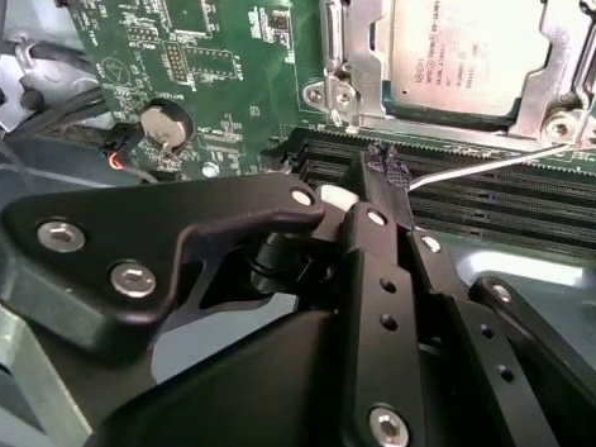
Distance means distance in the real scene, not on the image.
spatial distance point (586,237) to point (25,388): 17.8 cm.
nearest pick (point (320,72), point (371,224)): Point (371,224).
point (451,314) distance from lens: 9.6 cm.
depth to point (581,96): 13.8 cm.
